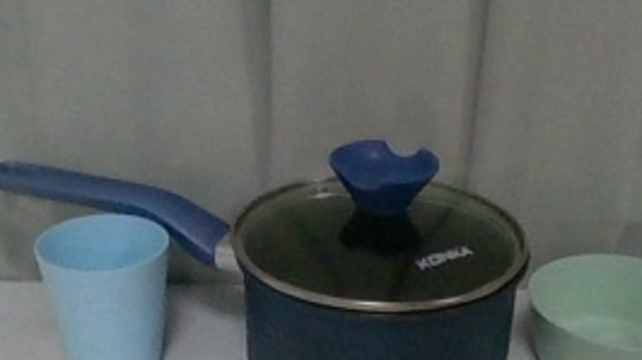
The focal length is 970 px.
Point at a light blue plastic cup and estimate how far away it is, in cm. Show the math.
Location: (107, 245)
Edge pixels: (51, 298), (165, 298)
Apparent size = 165 - 51 = 114 px
Real size ~ 6.4 cm
Depth = focal length * real size / apparent size = 970 * 6.4 / 114 = 54.5 cm
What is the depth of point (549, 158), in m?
0.609
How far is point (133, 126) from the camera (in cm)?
59.8
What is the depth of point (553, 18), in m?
0.552
